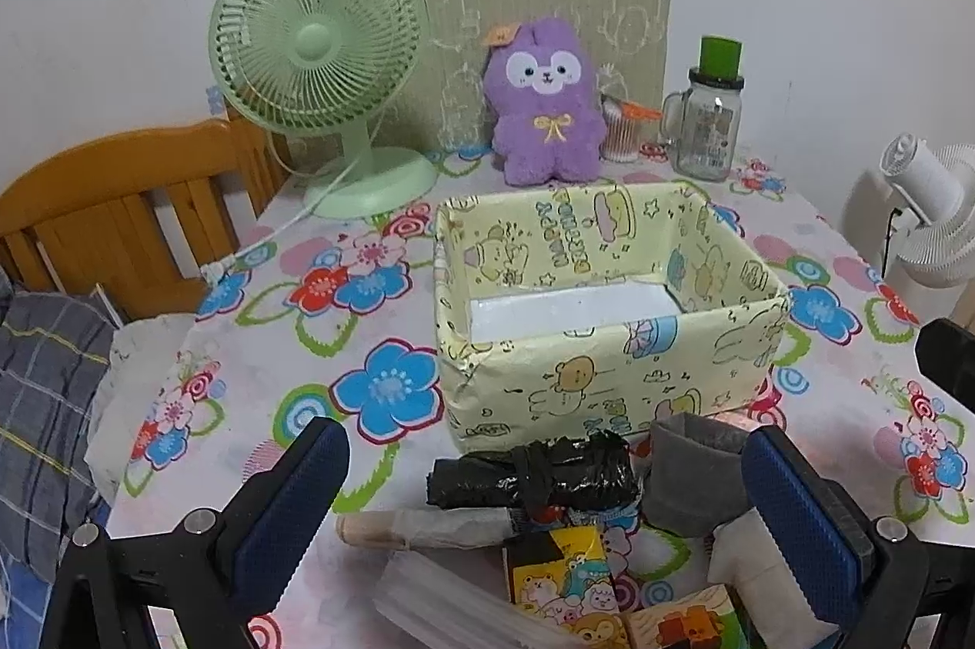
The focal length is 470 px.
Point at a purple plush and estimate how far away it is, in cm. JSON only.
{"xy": [545, 111], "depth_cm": 52.7}
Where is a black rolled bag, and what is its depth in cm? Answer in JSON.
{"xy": [538, 480], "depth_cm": 22.8}
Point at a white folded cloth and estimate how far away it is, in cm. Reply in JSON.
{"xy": [753, 580], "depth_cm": 18.6}
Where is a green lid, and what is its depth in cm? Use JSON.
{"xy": [719, 58], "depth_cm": 49.8}
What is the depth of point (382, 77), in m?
0.410
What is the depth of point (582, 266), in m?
0.375
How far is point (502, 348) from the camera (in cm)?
21.1
